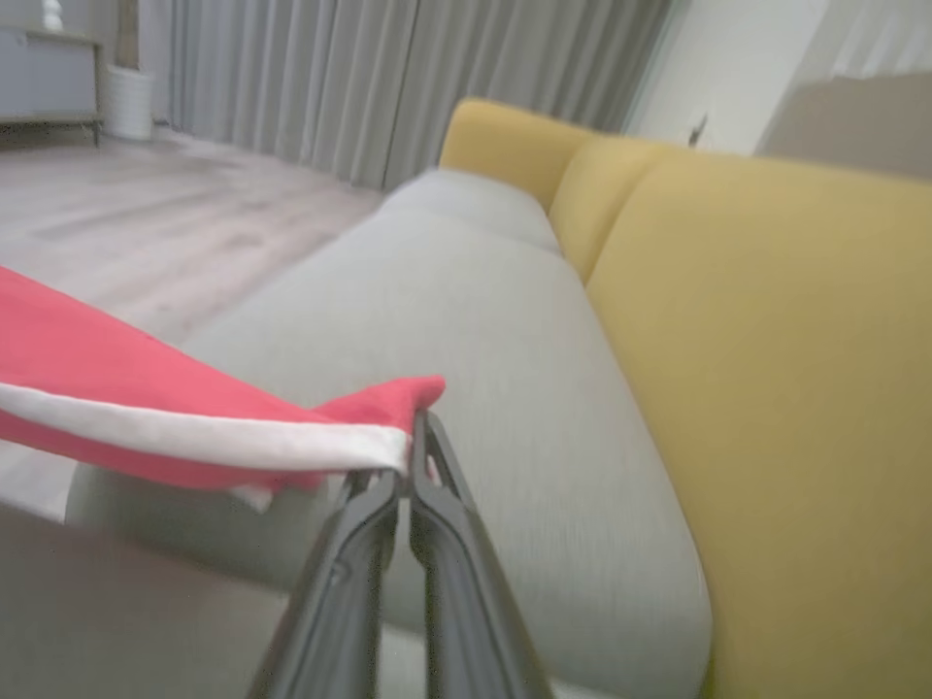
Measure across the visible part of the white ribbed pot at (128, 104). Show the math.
Physical size ≈ 35.7 cm
Opposite edges: (125, 138), (132, 70)
Apparent size = √((132 - 125)² + (138 - 70)²) = 68 px
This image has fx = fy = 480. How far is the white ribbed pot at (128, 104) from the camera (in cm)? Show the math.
Distance = focal length · physical size / apparent size = 480 · 35.7 / 68 = 252.0 cm
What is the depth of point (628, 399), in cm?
63.2
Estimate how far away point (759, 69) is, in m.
1.366
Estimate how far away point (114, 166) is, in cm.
223.5
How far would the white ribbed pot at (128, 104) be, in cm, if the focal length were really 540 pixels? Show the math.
Distance = focal length · physical size / apparent size = 540 · 35.7 / 68 = 283.5 cm
